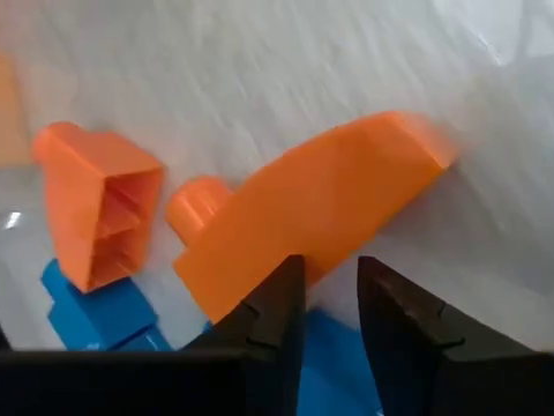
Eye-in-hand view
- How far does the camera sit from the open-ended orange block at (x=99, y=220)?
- 17.3 centimetres.
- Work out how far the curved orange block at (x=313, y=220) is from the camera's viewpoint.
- 9.9 centimetres.
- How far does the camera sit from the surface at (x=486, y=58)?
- 10.1 centimetres.
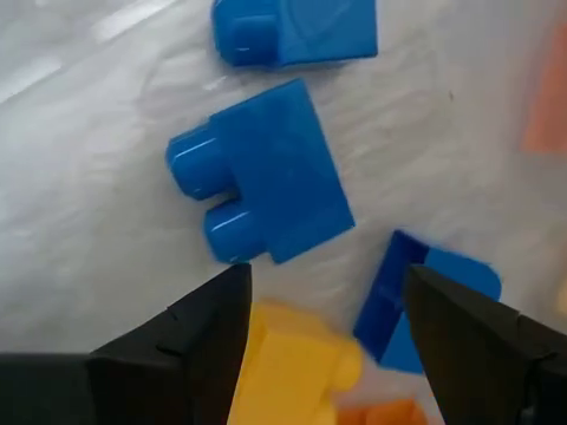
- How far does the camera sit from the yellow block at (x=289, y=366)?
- 16.8 centimetres.
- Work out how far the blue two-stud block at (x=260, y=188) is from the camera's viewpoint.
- 14.9 centimetres.
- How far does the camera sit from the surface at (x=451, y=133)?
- 20.2 centimetres.
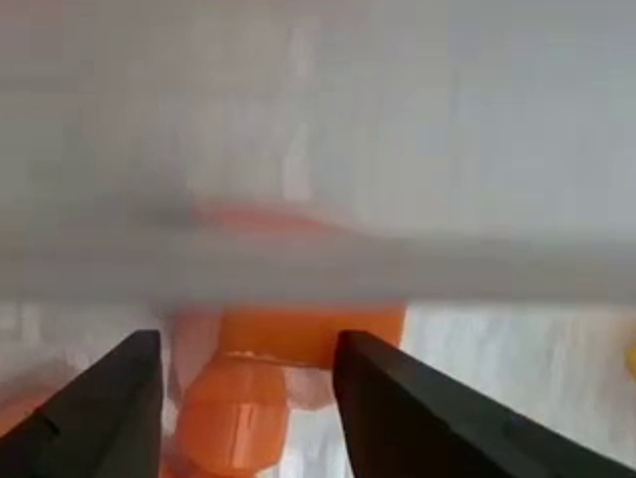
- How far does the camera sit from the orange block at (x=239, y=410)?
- 14.2 centimetres.
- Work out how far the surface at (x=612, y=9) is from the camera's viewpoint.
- 19.8 centimetres.
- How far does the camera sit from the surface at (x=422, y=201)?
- 18.7 centimetres.
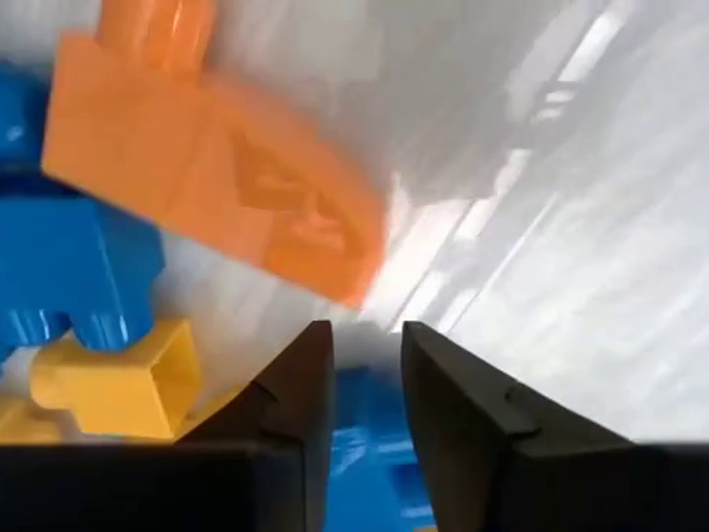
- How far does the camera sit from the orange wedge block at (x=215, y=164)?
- 12.1 centimetres.
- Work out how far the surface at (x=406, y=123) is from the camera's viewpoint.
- 14.6 centimetres.
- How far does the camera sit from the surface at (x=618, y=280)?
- 16.1 centimetres.
